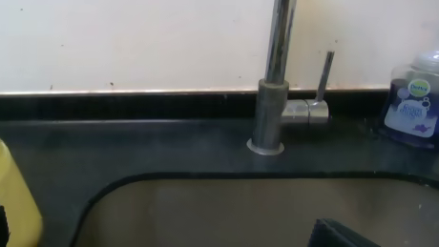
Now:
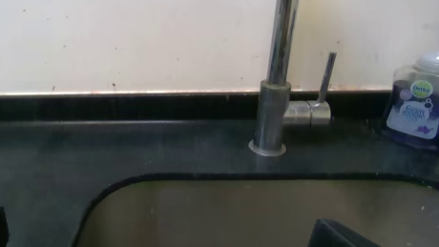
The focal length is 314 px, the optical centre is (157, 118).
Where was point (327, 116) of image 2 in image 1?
[325, 115]
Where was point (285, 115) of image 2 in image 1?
[283, 114]
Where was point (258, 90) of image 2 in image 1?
[256, 89]
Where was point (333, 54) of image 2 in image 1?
[331, 53]
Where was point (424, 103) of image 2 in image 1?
[421, 102]
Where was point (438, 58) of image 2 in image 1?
[435, 57]
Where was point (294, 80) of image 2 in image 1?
[292, 79]
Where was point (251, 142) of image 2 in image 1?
[249, 141]
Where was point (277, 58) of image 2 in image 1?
[275, 57]
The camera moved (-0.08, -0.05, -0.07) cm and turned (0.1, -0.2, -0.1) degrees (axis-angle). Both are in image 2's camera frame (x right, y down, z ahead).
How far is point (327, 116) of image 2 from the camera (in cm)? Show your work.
Match in image 1: (325, 115)
Lens distortion: small
Without the rotation = (325, 115) rotated by (-0.1, 0.2, 0.1) degrees = (326, 116)
Disparity in x = 326 - 327 = -1 px, too small to triangulate
Depth by eye ~ 39.3 cm
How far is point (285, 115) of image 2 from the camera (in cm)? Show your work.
Match in image 1: (283, 114)
Lens distortion: small
Without the rotation = (283, 114) rotated by (-0.1, 0.2, 0.1) degrees = (284, 115)
Disparity in x = 284 - 285 = -1 px, too small to triangulate
Depth by eye ~ 39.9 cm
